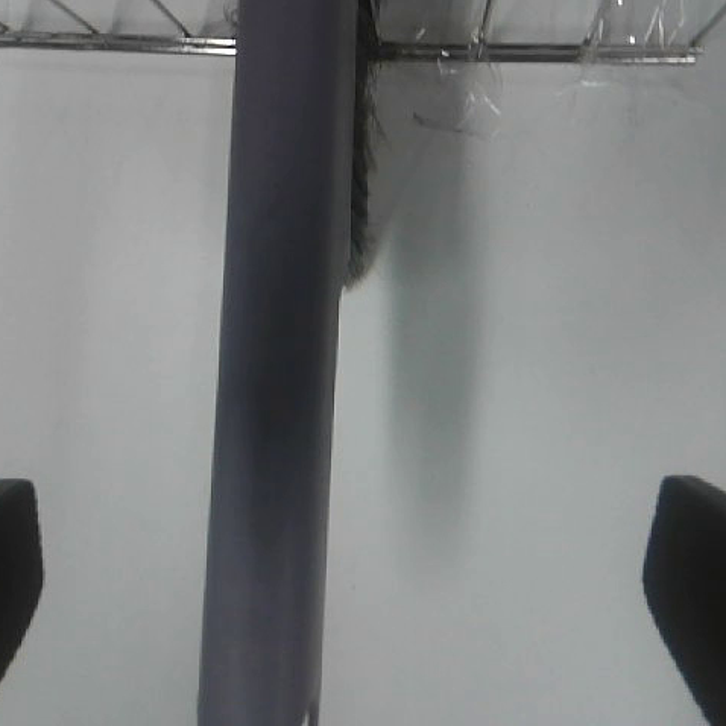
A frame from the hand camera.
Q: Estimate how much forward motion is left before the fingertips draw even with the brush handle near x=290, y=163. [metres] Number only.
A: 0.084
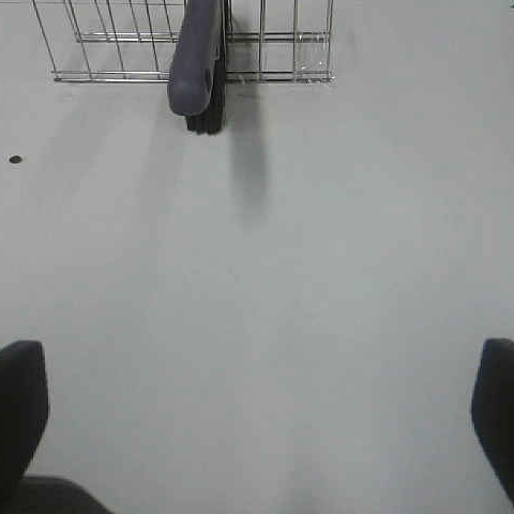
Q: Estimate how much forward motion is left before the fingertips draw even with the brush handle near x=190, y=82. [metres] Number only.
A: 0.264
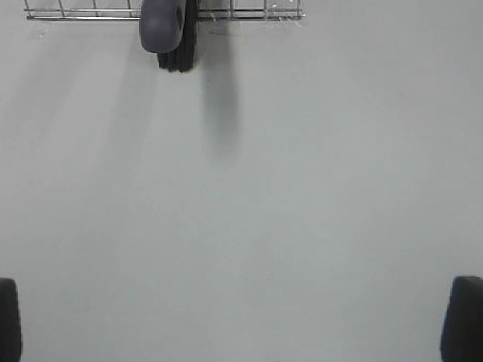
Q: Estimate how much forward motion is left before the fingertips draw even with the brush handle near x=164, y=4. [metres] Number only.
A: 0.278
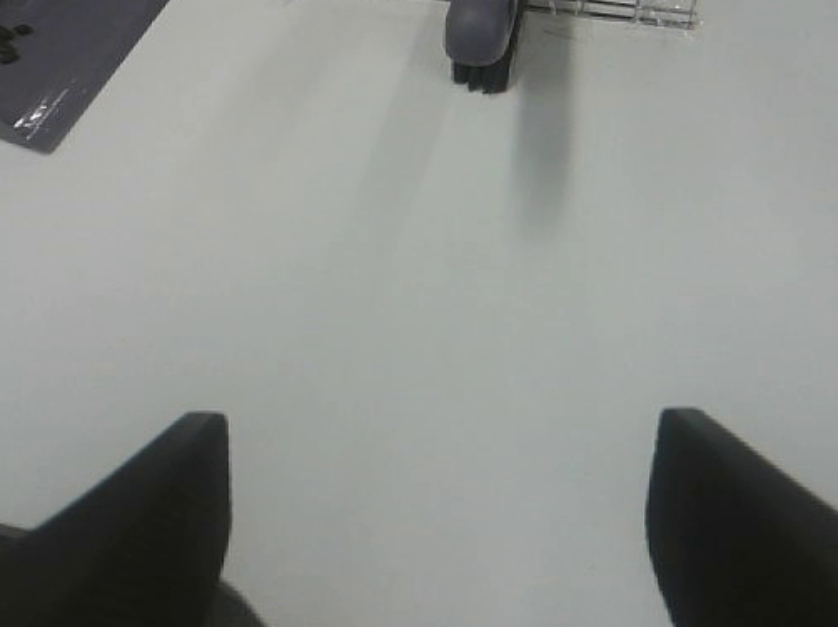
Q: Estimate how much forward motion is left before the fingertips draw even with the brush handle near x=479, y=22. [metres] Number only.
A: 0.258
